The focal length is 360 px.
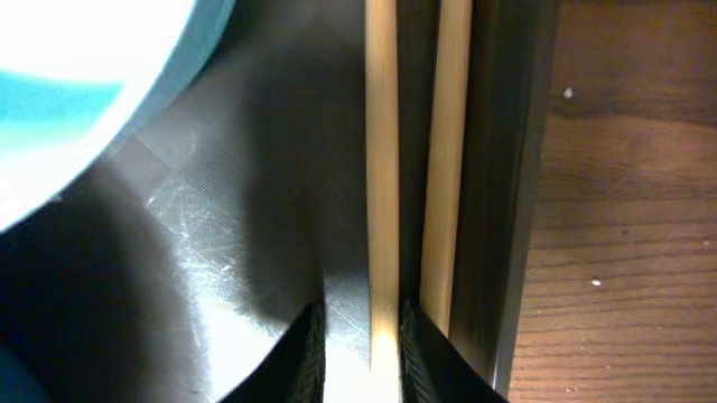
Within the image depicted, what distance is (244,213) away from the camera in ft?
0.297

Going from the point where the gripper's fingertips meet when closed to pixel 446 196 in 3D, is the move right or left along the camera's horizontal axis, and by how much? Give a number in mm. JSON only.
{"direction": "right", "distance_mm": 22}

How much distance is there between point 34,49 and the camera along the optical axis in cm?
7.8

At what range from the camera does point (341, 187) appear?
9.0cm

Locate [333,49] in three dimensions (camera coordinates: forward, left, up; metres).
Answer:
(0.082, 0.005, 0.034)

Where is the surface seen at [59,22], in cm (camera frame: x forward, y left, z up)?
(7.7, 6.3, 3.8)

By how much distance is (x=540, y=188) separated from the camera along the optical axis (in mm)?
94

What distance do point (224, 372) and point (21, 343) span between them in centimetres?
5.3

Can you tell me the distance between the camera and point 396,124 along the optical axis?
0.085 m

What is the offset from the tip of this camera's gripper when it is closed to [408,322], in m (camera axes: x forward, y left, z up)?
(-0.013, -0.012, 0.007)

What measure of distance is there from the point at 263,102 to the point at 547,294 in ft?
0.302

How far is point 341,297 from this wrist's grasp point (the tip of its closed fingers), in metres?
0.010

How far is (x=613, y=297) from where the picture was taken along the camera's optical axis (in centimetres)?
10.3

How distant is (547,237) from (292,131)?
73 mm

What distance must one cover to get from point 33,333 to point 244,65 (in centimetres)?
9.0

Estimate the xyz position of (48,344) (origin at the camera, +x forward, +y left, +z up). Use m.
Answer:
(0.096, 0.082, -0.039)

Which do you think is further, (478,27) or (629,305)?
(629,305)

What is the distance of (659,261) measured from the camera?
0.101 meters

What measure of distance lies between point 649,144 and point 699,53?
0.077 ft

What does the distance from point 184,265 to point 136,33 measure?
5.6 cm

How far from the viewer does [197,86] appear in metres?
0.083

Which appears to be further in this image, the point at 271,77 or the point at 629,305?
the point at 629,305

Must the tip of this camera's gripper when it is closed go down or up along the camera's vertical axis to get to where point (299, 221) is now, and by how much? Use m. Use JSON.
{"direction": "up", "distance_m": 0.030}

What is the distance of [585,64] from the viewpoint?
0.287 ft
